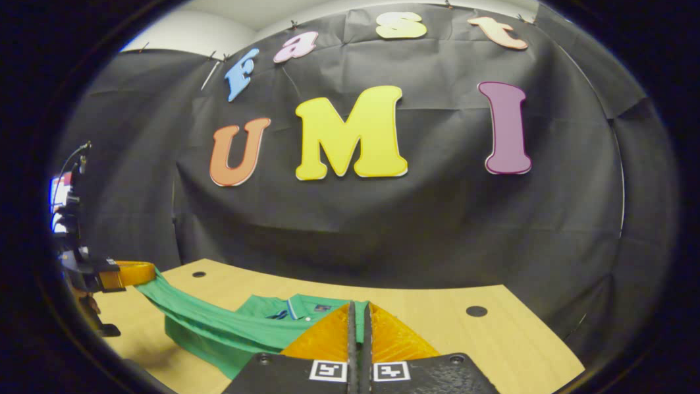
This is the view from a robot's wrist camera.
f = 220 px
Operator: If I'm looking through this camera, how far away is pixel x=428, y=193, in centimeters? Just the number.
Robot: 52
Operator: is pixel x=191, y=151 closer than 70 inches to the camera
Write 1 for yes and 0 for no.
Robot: 1
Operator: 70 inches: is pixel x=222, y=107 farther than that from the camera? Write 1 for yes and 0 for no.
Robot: 0
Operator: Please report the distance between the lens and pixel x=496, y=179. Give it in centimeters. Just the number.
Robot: 45
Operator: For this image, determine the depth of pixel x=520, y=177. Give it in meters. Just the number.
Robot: 0.42
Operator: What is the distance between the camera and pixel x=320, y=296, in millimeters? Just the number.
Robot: 509
